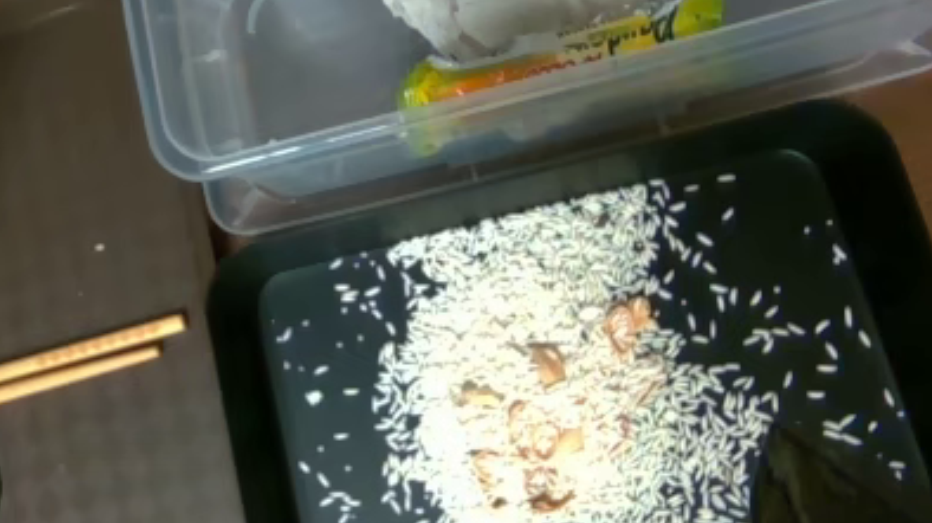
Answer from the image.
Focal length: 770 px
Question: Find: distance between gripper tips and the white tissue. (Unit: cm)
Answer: It measures 26.9 centimeters.

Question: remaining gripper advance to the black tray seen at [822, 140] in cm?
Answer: It's 22.4 centimeters.

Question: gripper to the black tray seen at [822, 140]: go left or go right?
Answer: Should be right.

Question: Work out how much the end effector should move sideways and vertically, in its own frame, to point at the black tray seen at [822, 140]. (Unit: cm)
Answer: Shift 18.5 centimeters to the right and 3.3 centimeters down.

